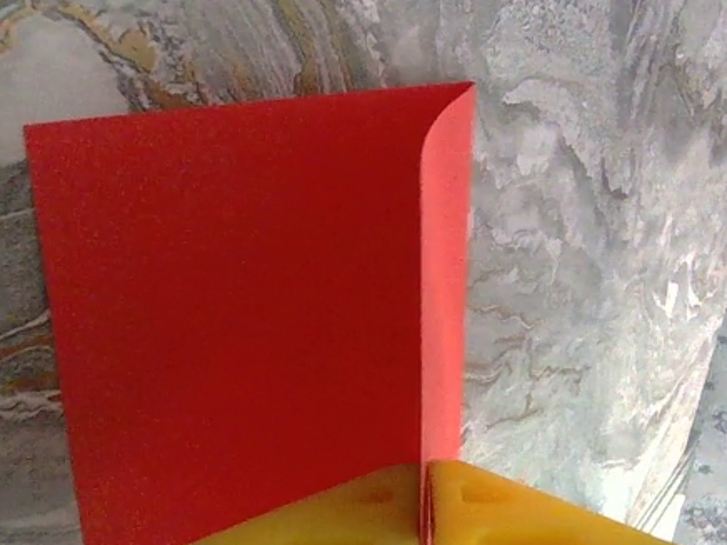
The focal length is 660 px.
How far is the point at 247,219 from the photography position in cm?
8.1

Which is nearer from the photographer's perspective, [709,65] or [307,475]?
[307,475]

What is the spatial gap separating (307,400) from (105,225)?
0.034 meters

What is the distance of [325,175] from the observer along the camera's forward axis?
0.079 meters

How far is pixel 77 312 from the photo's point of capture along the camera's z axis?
0.086 meters

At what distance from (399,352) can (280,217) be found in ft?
0.077

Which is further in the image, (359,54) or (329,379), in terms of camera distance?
(359,54)

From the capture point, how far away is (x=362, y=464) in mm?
94

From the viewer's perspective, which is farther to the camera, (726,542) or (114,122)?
(726,542)

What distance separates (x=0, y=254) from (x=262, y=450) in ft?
0.138

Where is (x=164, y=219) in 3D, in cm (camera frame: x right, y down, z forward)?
(-2.4, -0.6, 8.1)

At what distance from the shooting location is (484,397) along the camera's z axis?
20.2 cm

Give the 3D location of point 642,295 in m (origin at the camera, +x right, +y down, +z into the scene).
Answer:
(0.140, 0.012, 0.318)

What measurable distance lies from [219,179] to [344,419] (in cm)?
3.7

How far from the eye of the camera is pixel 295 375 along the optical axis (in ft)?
0.293

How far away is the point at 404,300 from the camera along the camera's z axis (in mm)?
83

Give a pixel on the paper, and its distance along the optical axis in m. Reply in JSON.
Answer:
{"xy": [242, 319], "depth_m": 0.086}

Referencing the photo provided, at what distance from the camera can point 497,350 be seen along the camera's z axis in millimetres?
200
